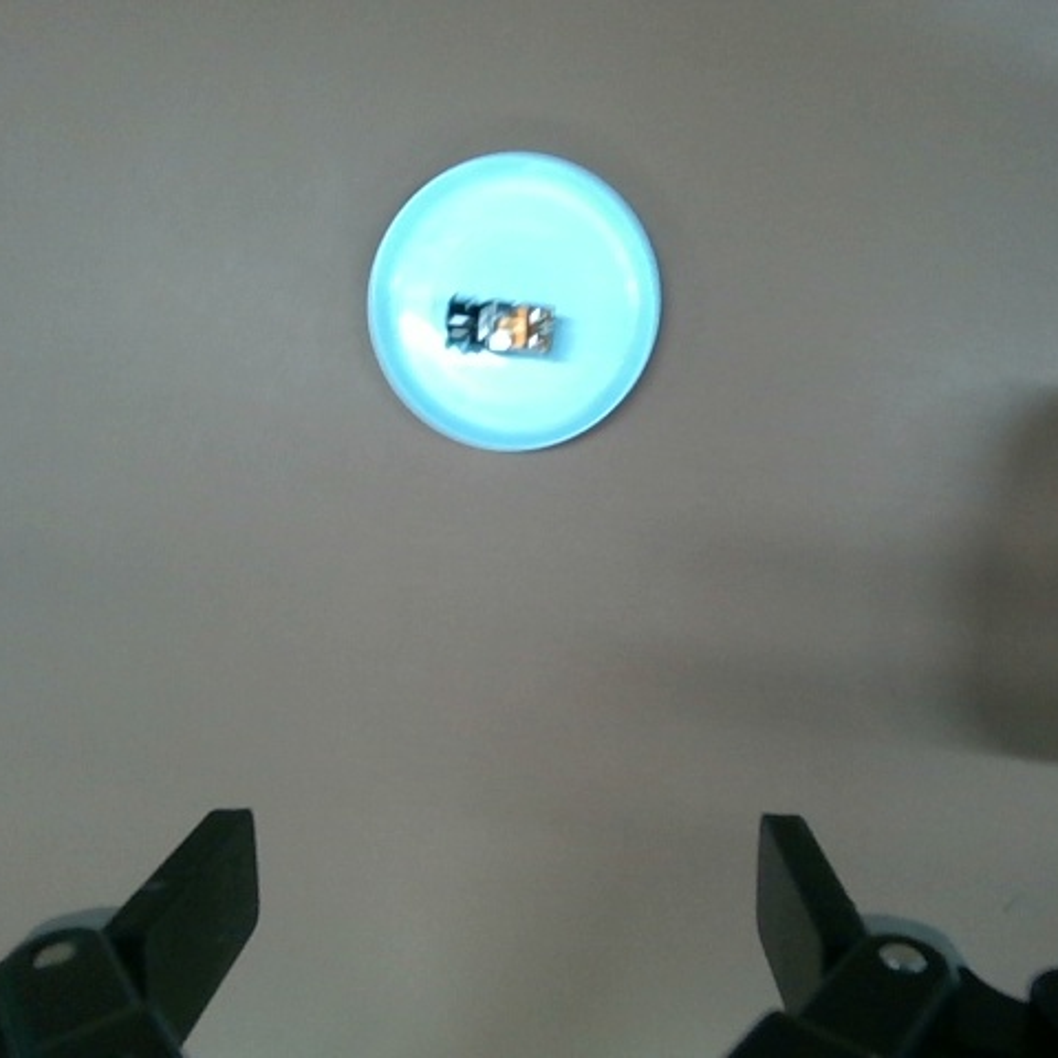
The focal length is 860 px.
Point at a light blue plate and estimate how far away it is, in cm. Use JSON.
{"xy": [532, 230], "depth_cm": 55.4}
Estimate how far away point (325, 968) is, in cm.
63.4
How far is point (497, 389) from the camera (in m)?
0.57
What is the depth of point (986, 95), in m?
0.54
